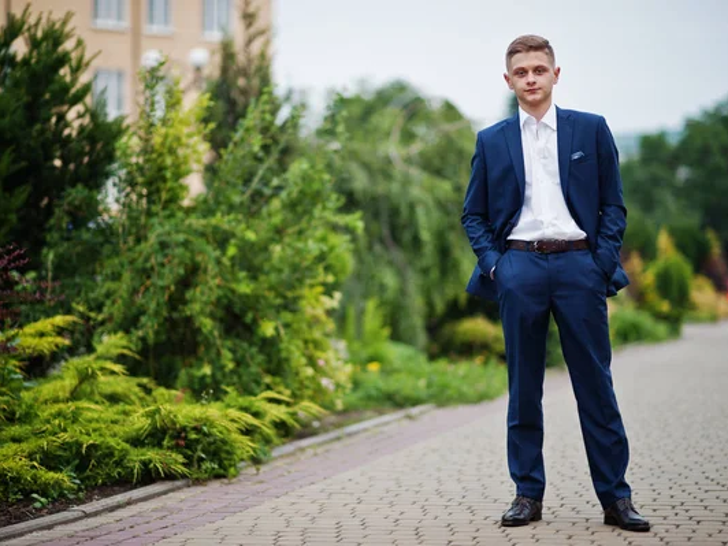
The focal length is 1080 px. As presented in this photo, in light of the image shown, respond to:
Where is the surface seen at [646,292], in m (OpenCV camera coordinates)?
(7.93, 0.54, 30.27)

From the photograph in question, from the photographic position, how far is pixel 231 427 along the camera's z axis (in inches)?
275

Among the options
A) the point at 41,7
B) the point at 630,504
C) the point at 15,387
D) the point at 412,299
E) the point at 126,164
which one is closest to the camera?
the point at 630,504

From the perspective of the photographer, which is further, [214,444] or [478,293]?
[214,444]

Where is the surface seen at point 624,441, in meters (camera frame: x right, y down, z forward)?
(1.24, 0.80, 5.15)

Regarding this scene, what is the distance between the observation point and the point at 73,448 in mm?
6334

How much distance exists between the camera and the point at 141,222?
8471 mm

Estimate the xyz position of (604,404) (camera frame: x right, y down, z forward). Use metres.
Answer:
(1.15, 0.63, 5.16)

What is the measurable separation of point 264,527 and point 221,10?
33.3m

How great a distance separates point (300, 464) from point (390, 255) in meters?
8.12

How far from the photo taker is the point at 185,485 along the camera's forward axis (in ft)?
22.2

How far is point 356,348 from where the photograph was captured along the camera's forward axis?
44.9ft

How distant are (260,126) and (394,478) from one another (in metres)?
3.60

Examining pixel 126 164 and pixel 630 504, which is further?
pixel 126 164

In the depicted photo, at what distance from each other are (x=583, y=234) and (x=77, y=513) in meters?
3.02

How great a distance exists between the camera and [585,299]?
510cm

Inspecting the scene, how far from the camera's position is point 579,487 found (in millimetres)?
6409

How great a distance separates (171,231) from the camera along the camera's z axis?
320 inches

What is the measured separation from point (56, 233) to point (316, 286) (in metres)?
2.21

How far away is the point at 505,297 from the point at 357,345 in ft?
28.3

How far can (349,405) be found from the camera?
36.7ft

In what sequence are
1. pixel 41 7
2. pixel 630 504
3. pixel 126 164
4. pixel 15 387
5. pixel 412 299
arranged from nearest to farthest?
1. pixel 630 504
2. pixel 15 387
3. pixel 126 164
4. pixel 412 299
5. pixel 41 7

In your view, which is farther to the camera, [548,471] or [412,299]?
[412,299]
